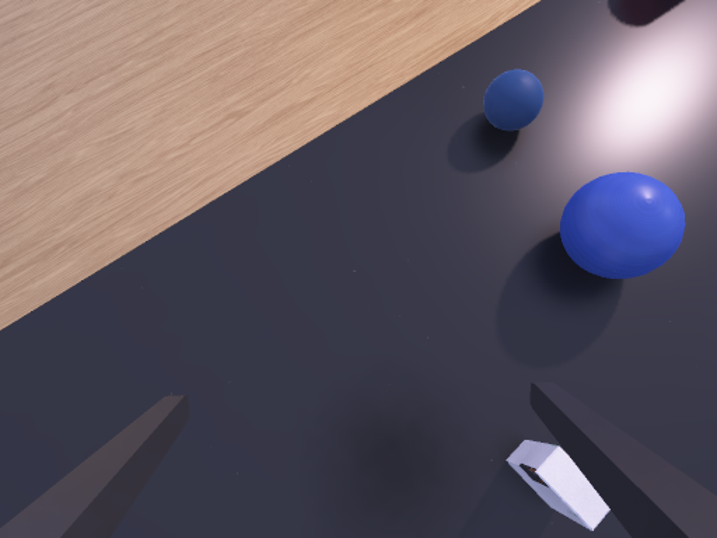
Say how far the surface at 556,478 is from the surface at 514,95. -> approximately 24.2 cm
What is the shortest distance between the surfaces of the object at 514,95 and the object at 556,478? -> approximately 21.7 cm
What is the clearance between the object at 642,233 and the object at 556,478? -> approximately 10.9 cm
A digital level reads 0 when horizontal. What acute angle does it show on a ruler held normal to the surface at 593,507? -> approximately 90°
